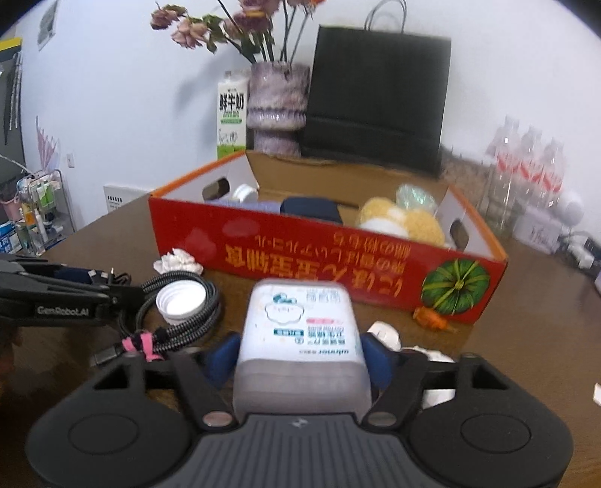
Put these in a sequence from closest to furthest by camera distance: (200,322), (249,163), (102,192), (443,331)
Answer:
(200,322), (443,331), (249,163), (102,192)

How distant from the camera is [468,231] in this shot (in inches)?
10.55

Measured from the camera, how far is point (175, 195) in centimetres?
26.8

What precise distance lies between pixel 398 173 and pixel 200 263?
11.78 inches

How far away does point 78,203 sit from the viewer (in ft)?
3.850

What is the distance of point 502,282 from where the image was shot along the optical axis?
0.284m

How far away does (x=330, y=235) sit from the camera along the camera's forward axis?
0.207 m

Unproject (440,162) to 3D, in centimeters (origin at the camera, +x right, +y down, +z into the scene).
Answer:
(25.3, -19.8, 43.5)

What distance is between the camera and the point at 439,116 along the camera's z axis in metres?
0.381

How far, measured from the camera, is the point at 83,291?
0.433 feet

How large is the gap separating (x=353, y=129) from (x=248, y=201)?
261 millimetres

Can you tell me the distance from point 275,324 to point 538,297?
34.5 centimetres

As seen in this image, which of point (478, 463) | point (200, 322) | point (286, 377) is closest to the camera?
point (478, 463)

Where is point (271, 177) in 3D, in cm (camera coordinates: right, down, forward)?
(-4.8, -15.0, 43.0)

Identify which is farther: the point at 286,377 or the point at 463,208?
the point at 463,208

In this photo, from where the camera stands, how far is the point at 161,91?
2.199 ft

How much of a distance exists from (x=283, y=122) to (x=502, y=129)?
0.457 metres

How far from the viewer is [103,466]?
1.28 inches

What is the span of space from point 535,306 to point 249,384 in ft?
1.100

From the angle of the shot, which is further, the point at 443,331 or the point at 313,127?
the point at 313,127

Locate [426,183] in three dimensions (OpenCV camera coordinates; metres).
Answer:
(0.185, -0.130, 0.370)

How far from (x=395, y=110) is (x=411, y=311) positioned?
14.81 inches

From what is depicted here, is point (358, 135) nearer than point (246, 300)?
No
